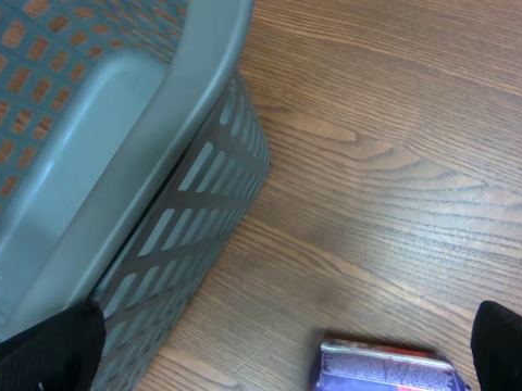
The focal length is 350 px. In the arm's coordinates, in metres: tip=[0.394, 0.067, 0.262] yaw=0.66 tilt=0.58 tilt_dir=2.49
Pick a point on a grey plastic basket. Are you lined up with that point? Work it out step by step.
Grey plastic basket: pixel (120, 76)
Where the gripper would land: (323, 256)
Gap right in the picture ≈ -0.226 m
Gap up in the picture ≈ 0.196 m
Picture right, in the arm's axes = (cos(yaw), sin(yaw)) = (cos(0.66), sin(0.66)) = (0.790, 0.613)
Picture up, in the arm's axes = (-sin(yaw), cos(yaw)) = (-0.613, 0.790)
Move = gap right · picture right + gap up · picture up = -0.226 · (0.790, 0.613) + 0.196 · (-0.613, 0.790) = (-0.299, 0.016) m
Goal = tip + move = (0.394, 0.067) + (-0.299, 0.016) = (0.095, 0.083) m
Distance to move = √((-0.299)² + 0.016²) = 0.299 m
Lined up (within 0.02 m)? 0.299 ≥ 0.02, so no
